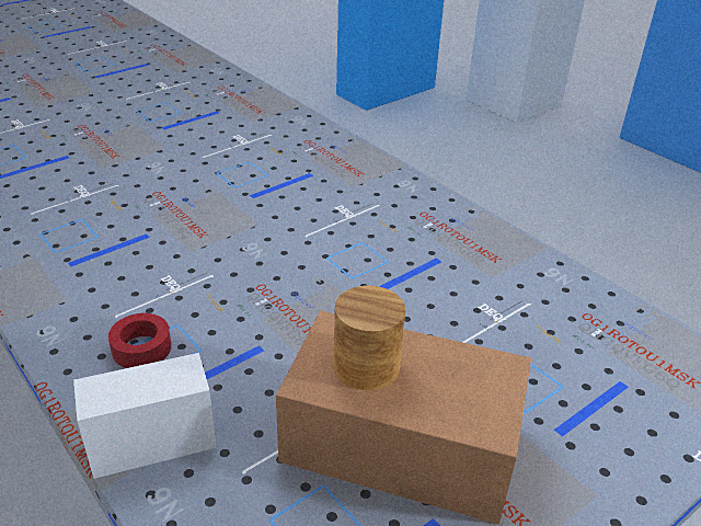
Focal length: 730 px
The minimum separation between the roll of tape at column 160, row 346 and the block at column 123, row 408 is 62 millimeters.
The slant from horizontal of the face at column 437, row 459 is 90 deg.
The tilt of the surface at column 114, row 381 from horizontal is 0 deg.
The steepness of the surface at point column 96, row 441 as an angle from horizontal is 90 deg.
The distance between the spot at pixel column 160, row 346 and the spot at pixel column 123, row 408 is 121 millimeters.
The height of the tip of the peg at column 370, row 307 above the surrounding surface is 55 millimeters.
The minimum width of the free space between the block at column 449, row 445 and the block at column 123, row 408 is 50 millimeters.
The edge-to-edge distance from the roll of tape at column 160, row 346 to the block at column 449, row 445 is 133 millimeters.
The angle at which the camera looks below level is 37 deg.
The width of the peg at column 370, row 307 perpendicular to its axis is 48 millimeters.
